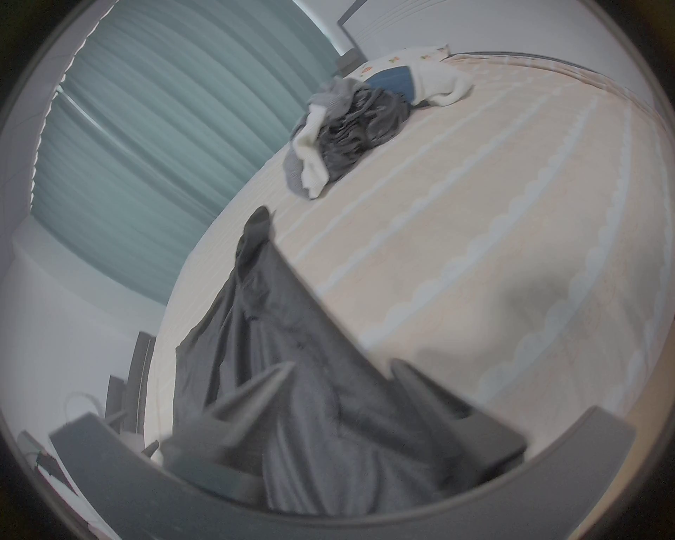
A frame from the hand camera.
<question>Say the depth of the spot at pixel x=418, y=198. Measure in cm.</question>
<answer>17.7 centimetres</answer>
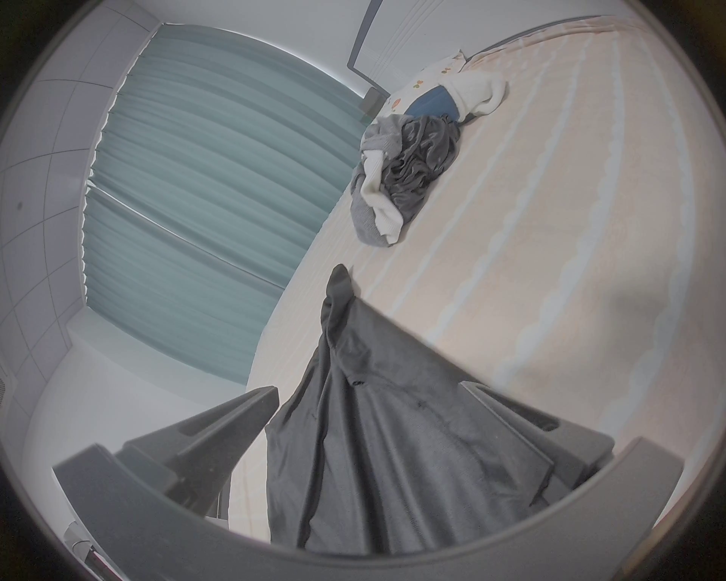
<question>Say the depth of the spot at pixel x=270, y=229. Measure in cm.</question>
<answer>147.0 centimetres</answer>
